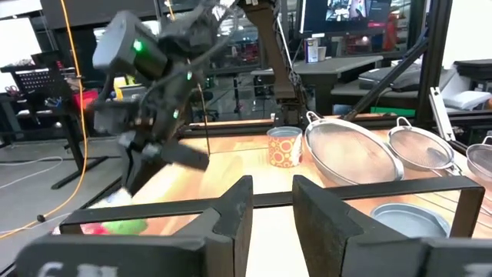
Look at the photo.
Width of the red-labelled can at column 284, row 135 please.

2.3 inches.

